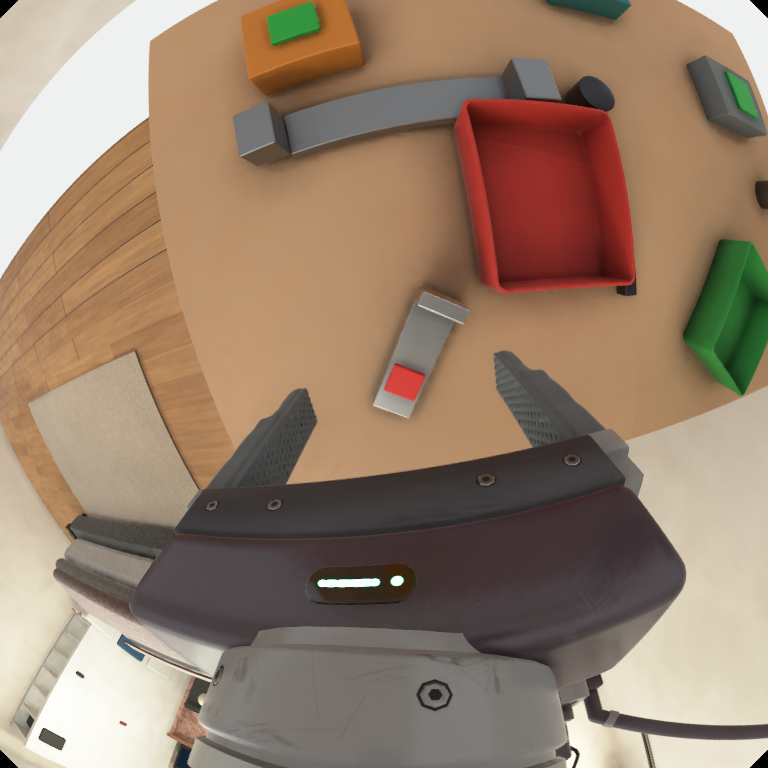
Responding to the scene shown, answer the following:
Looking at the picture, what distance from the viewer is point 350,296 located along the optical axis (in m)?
0.253

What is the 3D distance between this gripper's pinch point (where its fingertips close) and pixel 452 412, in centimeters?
11.5

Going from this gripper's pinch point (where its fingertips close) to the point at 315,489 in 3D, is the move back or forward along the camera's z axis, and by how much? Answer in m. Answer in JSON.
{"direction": "back", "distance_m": 0.110}

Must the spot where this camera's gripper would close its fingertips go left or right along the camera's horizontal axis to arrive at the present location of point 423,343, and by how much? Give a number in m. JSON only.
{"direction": "right", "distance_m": 0.021}

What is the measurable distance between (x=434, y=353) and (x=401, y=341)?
29mm

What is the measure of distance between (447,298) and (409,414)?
108 mm

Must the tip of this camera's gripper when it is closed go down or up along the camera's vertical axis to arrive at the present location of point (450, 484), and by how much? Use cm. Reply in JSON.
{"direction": "down", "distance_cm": 1.9}

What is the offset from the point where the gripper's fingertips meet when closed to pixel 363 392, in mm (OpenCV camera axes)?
(-28, 5, 99)

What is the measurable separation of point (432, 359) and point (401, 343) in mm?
29

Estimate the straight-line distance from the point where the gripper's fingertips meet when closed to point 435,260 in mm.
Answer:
117

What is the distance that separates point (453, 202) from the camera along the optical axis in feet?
0.718

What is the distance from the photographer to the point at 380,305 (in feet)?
0.834

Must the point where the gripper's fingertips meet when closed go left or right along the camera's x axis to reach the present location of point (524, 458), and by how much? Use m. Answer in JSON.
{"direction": "right", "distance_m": 0.022}

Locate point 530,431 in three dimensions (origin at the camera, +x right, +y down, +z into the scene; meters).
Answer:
(0.061, 0.020, 0.122)

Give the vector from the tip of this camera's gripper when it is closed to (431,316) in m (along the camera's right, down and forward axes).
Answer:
(0.027, -0.056, 0.060)

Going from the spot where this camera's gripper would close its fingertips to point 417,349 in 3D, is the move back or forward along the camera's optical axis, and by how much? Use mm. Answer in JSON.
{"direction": "forward", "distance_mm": 70}

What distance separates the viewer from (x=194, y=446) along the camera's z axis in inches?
51.23

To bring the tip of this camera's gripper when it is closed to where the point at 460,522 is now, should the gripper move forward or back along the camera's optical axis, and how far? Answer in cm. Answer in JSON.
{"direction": "back", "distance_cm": 12.9}

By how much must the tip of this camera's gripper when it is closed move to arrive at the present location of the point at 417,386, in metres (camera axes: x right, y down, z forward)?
(0.017, -0.001, 0.077)

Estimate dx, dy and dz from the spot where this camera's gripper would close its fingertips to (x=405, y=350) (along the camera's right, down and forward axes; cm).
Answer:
(0.7, -3.0, 7.1)
